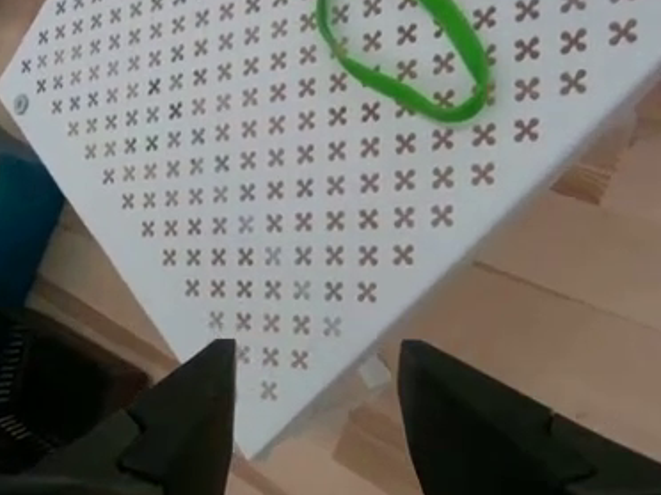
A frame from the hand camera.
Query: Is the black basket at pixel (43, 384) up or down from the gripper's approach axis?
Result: down
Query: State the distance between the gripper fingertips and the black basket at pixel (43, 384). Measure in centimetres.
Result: about 38.8 cm
